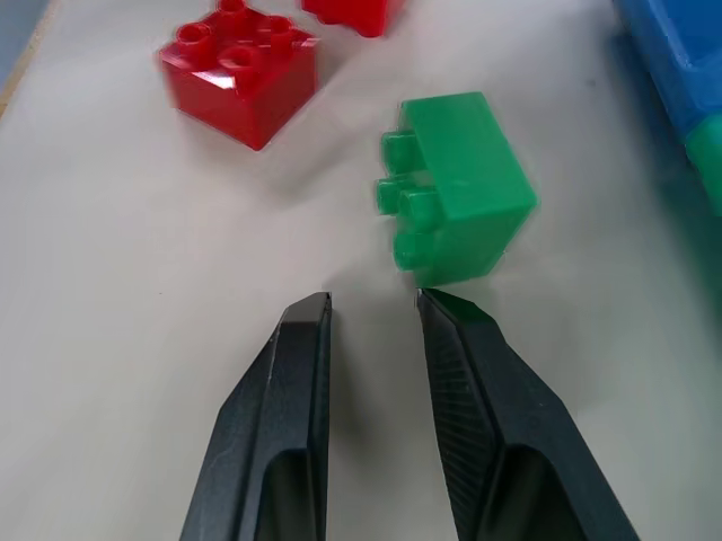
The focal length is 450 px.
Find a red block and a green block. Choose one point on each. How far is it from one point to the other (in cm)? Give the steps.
Red block: pixel (239, 67), depth ≈ 10.6 cm
Green block: pixel (457, 192), depth ≈ 8.7 cm
Gap across the image ≈ 5.8 cm
Depth gap = 10.6 − 8.7 = 1.9 cm
Straight-line distance = √(gap across the image² + depth gap²) = √(5.8² + 1.9²) = 6.1 cm
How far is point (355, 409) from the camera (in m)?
0.092
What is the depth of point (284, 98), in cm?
12.1
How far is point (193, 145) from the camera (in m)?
0.122
